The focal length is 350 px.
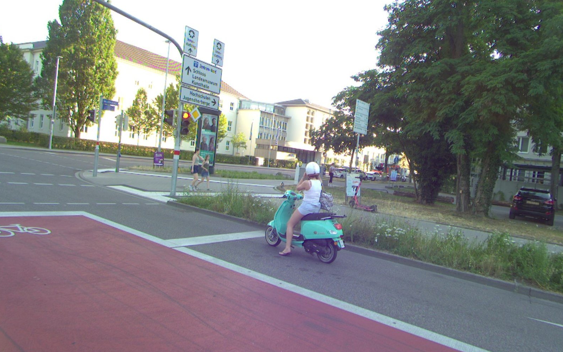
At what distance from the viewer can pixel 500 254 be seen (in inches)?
256

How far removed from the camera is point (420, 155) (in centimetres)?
1943

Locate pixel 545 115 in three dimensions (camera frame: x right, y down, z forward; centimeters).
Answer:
(958, -211, 1204)

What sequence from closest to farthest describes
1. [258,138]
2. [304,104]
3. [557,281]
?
[557,281] → [258,138] → [304,104]

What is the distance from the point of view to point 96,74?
39046 mm

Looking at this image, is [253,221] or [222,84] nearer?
[253,221]

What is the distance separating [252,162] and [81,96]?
82.4 ft

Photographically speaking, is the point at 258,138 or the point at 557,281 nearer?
the point at 557,281

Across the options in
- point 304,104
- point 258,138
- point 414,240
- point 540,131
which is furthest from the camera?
point 304,104

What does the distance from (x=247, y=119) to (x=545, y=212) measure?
6426 cm

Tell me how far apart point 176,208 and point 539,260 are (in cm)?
917

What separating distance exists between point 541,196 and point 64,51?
43.6 m

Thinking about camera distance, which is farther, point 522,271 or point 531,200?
point 531,200

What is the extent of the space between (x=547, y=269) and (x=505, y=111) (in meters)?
10.4

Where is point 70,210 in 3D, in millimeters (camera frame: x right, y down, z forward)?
(-4719, 751, 8157)

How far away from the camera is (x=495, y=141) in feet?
46.8

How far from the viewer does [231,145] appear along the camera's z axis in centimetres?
7683

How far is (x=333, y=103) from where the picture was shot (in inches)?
1560

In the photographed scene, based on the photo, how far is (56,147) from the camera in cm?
3848

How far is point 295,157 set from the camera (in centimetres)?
6857

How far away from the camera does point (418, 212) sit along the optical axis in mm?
13892

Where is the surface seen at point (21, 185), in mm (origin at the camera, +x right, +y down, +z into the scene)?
(-8145, 265, 11485)

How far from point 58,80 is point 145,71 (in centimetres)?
2134
